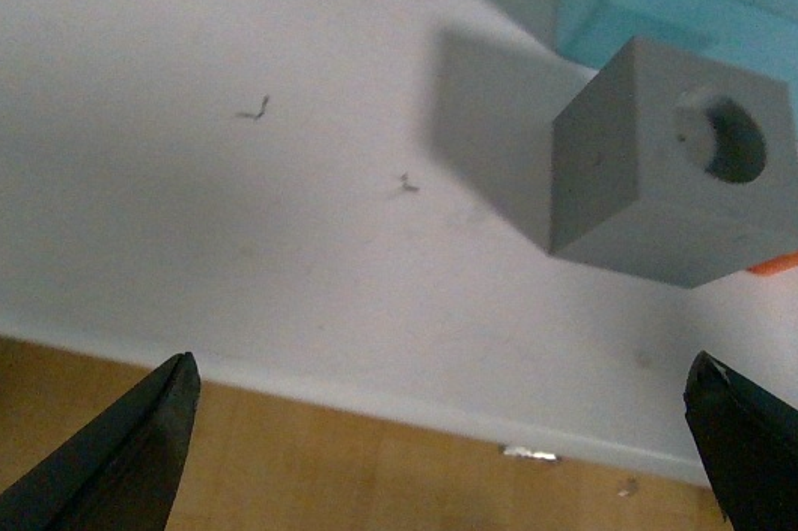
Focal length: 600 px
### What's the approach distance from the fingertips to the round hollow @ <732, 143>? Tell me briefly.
0.198 meters more.

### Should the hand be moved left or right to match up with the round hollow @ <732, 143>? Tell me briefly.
Right for the round hollow @ <732, 143>.

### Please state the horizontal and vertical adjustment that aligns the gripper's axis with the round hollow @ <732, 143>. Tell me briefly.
Go 0.166 meters to the right and 0.039 meters down.

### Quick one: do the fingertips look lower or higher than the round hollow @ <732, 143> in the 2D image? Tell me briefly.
In the 2D image, the fingertips appear lower than the round hollow @ <732, 143>.

